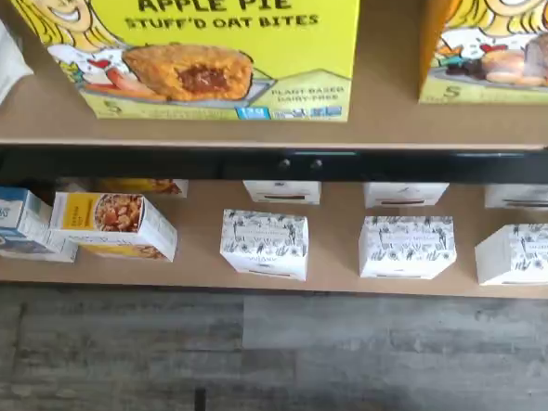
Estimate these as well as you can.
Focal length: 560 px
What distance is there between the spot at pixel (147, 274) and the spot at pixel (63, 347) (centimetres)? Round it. About 22 centimeters
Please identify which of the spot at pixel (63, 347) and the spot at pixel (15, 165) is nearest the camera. The spot at pixel (15, 165)
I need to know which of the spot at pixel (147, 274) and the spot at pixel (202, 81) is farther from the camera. The spot at pixel (147, 274)
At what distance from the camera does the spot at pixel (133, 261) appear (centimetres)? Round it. About 101 centimeters
